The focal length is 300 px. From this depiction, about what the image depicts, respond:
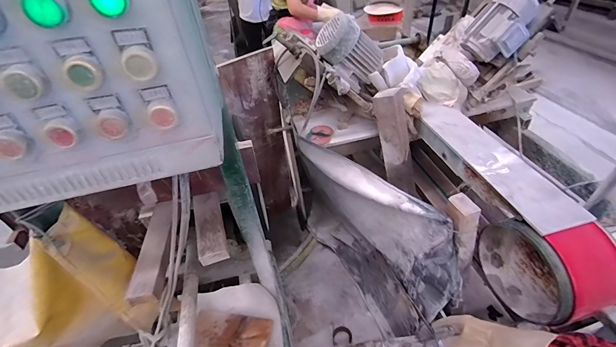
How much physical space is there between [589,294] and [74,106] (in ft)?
3.414

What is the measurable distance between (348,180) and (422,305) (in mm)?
527

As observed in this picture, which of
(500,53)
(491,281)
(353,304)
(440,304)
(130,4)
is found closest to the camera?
(130,4)

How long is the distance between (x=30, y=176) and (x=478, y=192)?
960 mm

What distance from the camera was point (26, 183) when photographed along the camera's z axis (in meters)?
0.346

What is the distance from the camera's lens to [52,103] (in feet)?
0.971

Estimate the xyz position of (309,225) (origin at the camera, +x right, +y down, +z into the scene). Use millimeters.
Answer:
(8, 283, 1652)

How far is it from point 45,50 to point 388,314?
1325 mm

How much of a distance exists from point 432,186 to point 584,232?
0.546m

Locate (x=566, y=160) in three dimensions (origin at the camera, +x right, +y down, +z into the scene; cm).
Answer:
(110.2, -5.7, 128.0)

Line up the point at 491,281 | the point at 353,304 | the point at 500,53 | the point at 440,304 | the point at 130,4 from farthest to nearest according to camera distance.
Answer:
the point at 353,304 → the point at 500,53 → the point at 440,304 → the point at 491,281 → the point at 130,4

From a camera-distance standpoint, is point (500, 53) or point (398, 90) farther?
point (500, 53)

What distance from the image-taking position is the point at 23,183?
0.345 metres

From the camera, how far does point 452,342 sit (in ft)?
1.832

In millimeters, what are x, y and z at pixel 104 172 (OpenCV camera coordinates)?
(-244, -1, 360)

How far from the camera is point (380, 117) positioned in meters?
1.061

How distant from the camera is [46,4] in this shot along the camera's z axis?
0.238m

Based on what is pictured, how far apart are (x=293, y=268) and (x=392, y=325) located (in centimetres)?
50.7

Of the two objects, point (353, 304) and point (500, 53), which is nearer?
point (500, 53)

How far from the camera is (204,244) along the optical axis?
2.469ft

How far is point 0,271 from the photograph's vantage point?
0.741 meters

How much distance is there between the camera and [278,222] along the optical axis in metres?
1.645

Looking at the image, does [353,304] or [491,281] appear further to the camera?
[353,304]
